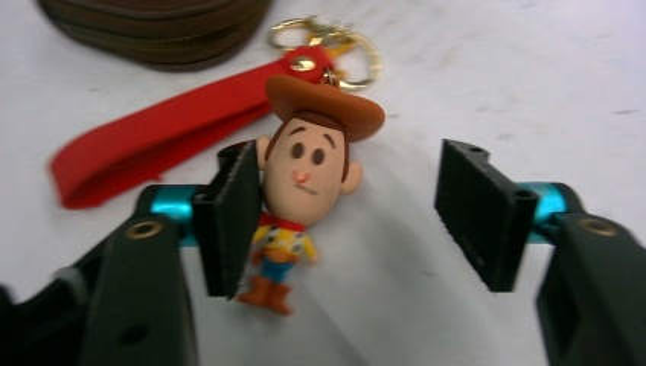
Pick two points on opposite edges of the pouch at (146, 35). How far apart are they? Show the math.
Actual size ≈ 8.0 cm
Endpoints: (66, 35), (252, 35)
Size in pixels = 252 - 66 = 186 px
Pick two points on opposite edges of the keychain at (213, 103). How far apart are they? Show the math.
Actual size ≈ 13.5 cm
Endpoints: (52, 175), (363, 37)
Size in pixels = √((363 - 52)² + (175 - 37)²) = 340 px
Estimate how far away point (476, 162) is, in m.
0.080
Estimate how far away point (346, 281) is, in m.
0.103
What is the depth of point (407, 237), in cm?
11.0
